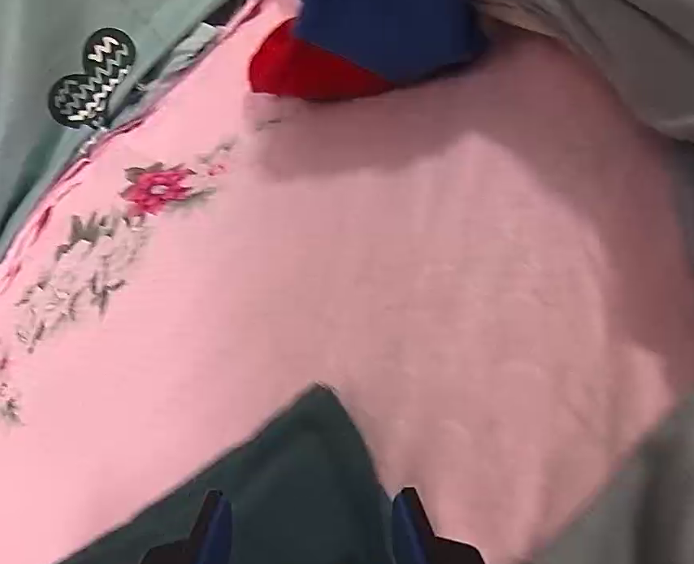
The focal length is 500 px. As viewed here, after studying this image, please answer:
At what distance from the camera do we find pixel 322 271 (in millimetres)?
269

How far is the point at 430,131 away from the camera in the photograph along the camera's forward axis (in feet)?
0.979

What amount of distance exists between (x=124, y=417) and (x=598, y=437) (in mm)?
262

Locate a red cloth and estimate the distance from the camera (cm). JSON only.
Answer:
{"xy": [311, 69], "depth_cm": 36.2}

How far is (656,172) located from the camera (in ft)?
0.624

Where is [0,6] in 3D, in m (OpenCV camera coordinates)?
(-0.423, -0.385, 0.457)

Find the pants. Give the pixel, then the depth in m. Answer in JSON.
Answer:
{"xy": [287, 496], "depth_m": 0.185}

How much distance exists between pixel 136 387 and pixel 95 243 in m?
0.221

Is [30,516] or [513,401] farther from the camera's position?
[30,516]

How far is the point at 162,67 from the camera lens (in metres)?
0.579

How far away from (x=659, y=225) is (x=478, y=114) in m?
0.140

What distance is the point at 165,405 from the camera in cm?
26.6

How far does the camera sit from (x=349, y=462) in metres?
0.182

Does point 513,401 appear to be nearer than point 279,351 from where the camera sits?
Yes

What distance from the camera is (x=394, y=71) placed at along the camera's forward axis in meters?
0.336

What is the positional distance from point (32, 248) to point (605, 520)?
0.644 meters

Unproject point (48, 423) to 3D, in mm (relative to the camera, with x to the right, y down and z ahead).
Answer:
(-234, 102, 330)

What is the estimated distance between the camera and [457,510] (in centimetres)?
15.0

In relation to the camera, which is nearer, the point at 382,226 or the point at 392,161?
the point at 382,226
